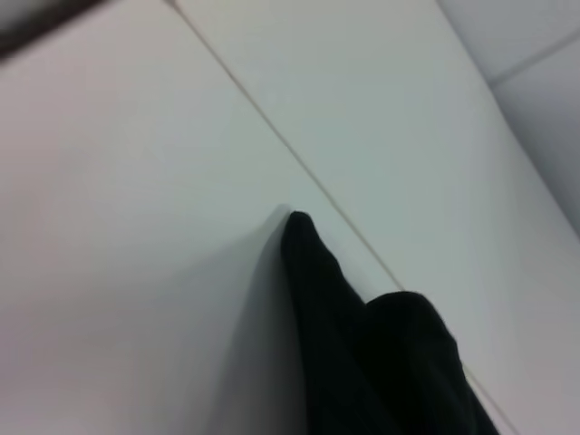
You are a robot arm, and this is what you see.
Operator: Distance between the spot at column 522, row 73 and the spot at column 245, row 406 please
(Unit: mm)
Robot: ~813 millimetres
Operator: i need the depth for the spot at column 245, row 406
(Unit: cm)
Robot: The spot at column 245, row 406 sits about 25.1 centimetres away.
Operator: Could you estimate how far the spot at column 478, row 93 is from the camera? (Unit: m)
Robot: It's roughly 0.840 metres from the lens.
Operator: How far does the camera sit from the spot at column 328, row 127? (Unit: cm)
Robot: Maybe 41.8 centimetres.
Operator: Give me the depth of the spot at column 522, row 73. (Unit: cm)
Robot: Its depth is about 88.5 centimetres.
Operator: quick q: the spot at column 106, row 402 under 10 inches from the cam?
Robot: Yes
